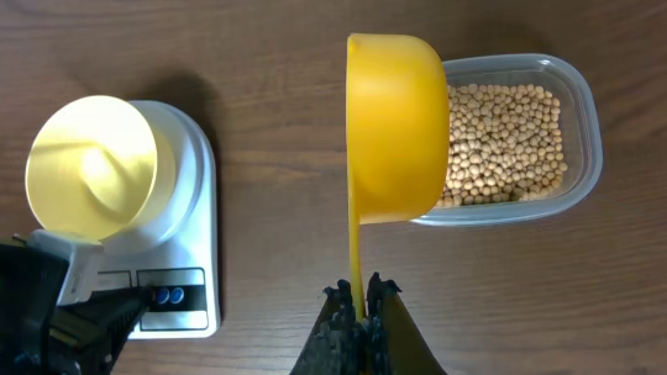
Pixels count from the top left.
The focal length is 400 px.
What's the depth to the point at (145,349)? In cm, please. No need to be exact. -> 38 centimeters from the camera.
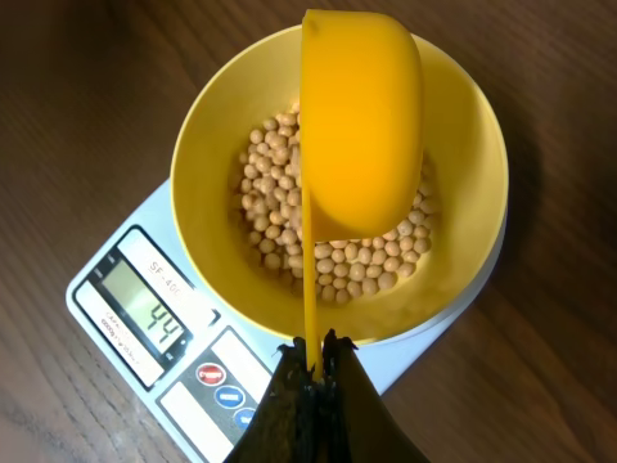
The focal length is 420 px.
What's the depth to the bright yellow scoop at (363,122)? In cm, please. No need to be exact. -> 10 centimeters from the camera.
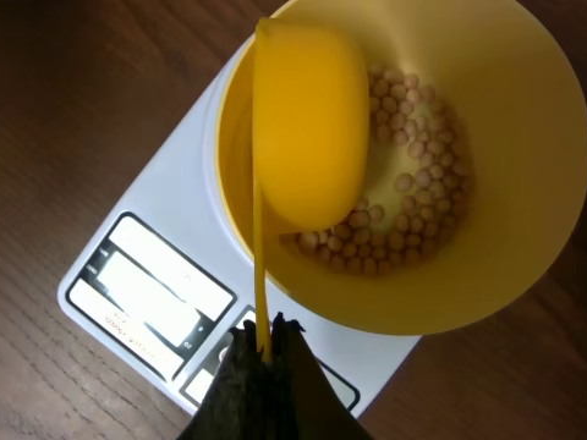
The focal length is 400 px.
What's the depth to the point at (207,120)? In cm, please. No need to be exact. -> 18 centimeters from the camera.
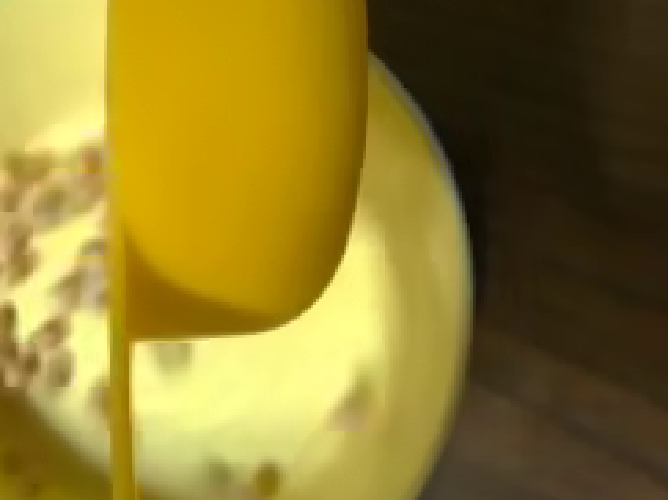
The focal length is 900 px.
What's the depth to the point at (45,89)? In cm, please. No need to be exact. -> 17 centimeters from the camera.
